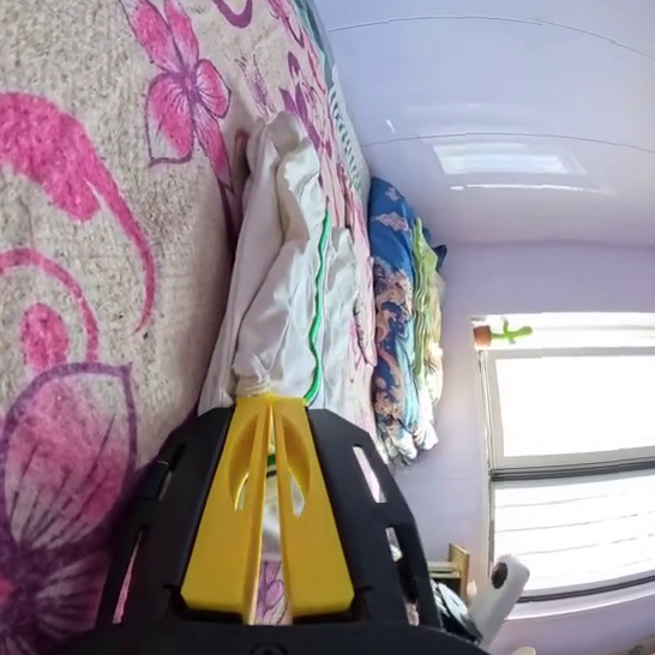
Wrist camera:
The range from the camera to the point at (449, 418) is 151cm.
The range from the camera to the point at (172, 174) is 14cm.
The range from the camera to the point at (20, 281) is 6cm.
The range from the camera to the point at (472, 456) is 140cm.
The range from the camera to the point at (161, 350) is 11cm.
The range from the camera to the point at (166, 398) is 11cm.
